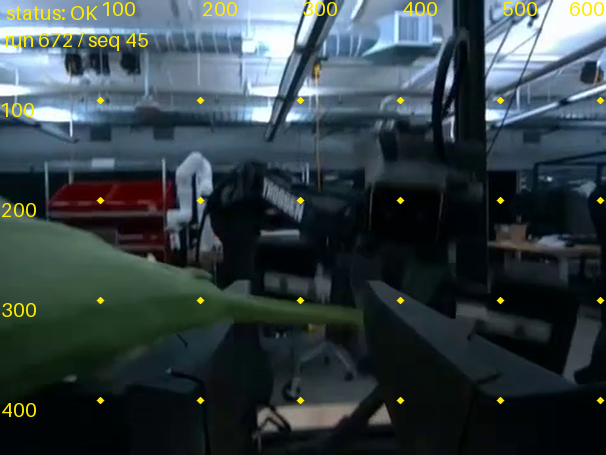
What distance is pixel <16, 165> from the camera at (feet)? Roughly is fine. 14
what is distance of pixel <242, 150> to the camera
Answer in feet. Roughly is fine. 16
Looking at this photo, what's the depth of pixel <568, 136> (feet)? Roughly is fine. 18
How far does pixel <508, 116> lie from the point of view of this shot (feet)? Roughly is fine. 17
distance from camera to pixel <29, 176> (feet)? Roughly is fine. 13
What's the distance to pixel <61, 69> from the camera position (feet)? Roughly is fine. 14
